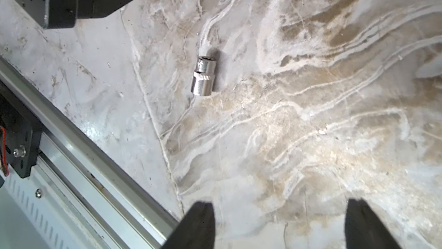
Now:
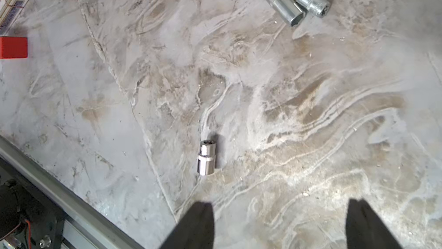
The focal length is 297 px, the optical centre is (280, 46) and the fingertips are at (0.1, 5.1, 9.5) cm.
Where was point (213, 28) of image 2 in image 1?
out of view
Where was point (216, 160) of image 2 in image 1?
[214, 81]
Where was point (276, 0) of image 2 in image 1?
out of view
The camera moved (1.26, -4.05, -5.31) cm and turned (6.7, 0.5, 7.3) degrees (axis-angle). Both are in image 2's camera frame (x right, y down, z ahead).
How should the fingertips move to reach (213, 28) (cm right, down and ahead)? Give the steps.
In image 1: out of view, so can't triangulate
Depth ≈ 28.2 cm
Right of the camera = (x − centre x) × depth / focal length = (213 − 280) × 28.2 / 297 = -6.4 cm
Down from the camera = (y − centre y) × depth / focal length = (28 − 46) × 28.2 / 297 = -1.7 cm
From the fingertips = (right, down, depth) − fingertips = (-6.4, -1.7, 28.2) − (0.1, 5.1, 9.5) = (-6.5, -6.8, 18.7) cm
Between the fingers? no
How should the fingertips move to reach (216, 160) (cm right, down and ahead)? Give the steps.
In image 1: (214, 81)
Lens distortion: small, but non-square pixels can throw off triangulation
Depth ≈ 27.8 cm
Right of the camera ≈ -6.1 cm
Down from the camera ≈ 9.9 cm
From the fingertips = (right, down, depth) − fingertips = (-6.1, 9.9, 27.8) − (0.1, 5.1, 9.5) = (-6.2, 4.8, 18.3) cm
Between the fingers? no
